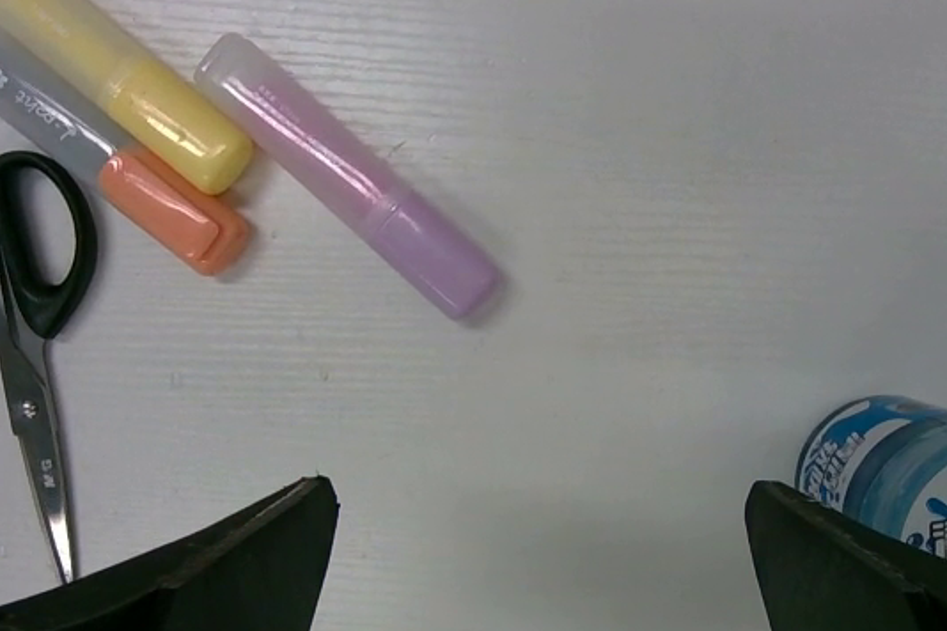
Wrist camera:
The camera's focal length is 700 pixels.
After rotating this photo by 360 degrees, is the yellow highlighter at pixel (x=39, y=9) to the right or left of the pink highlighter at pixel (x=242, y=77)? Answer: left
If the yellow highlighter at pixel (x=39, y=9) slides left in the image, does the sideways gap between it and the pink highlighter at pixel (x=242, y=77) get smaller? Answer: no
